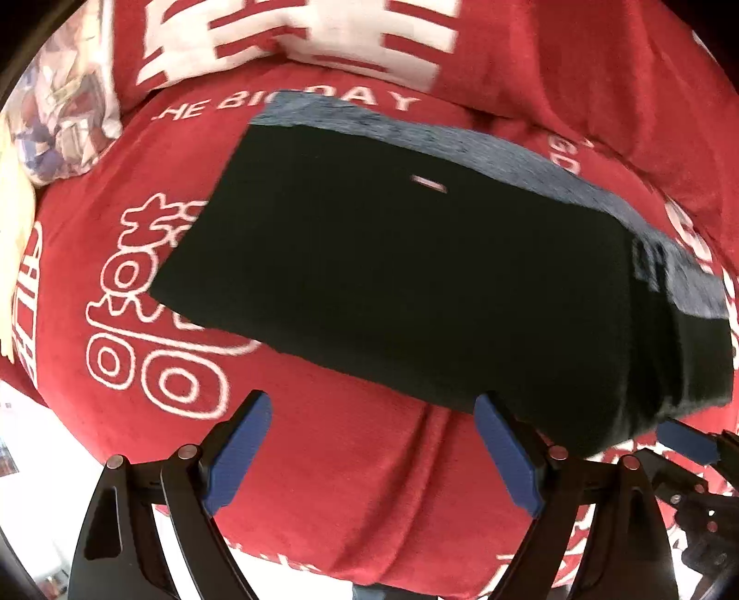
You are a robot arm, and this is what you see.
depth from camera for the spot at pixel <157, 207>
In camera coordinates, the spot at pixel <157, 207> has a depth of 17.9 centimetres.
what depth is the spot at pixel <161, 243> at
Looking through the camera, the spot at pixel <161, 243> is about 17.3 centimetres away.
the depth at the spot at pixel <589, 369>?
In this image, the depth of the spot at pixel <589, 369> is roughly 16.0 centimetres.
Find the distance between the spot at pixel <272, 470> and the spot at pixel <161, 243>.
Straight-line distance, the spot at pixel <272, 470> to the spot at pixel <161, 243>: 18.7 centimetres.
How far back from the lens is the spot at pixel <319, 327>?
The range from the camera to the spot at pixel <319, 327> is 15.7 centimetres.
